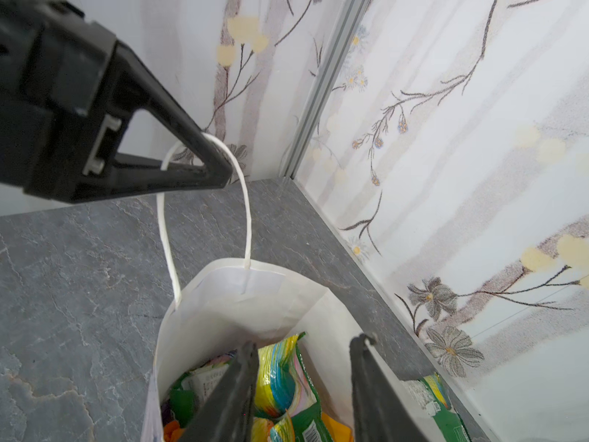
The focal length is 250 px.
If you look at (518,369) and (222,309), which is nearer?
(222,309)

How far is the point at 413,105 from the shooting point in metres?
0.494

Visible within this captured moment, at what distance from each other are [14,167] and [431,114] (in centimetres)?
56.0

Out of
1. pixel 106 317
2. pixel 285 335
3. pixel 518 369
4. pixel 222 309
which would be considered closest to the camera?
pixel 222 309

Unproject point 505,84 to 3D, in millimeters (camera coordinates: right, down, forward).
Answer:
(341, -206, 385)

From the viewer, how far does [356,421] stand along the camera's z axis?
79 millimetres

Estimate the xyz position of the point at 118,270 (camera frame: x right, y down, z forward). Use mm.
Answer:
(-291, 76, 427)

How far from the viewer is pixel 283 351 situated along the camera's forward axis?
26.0 cm

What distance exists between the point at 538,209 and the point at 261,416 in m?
0.486

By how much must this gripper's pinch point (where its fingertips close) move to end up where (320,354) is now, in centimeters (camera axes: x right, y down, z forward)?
(2.7, 8.6, 17.5)

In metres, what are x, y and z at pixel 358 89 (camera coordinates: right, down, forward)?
(0.153, -0.292, 0.576)

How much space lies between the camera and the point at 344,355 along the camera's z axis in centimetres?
24.6

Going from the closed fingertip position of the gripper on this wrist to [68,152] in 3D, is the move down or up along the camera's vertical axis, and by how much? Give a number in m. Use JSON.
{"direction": "up", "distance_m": 0.074}

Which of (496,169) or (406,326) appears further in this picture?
(406,326)

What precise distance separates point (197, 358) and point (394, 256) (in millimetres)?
476

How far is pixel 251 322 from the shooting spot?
0.278m

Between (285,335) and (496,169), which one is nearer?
(285,335)

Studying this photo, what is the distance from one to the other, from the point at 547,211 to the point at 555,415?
33.2 cm

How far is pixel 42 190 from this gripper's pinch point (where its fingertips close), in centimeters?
12.3

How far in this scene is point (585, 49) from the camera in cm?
31.6

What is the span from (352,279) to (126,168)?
0.535 m

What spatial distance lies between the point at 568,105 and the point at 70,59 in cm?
54.2

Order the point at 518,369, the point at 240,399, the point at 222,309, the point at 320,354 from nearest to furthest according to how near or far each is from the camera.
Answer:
1. the point at 240,399
2. the point at 222,309
3. the point at 320,354
4. the point at 518,369

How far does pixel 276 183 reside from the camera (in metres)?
0.724

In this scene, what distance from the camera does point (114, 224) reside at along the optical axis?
0.475 m

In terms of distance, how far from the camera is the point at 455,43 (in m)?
0.420

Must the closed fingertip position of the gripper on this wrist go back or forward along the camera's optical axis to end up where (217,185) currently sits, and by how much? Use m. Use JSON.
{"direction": "forward", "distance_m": 0.070}
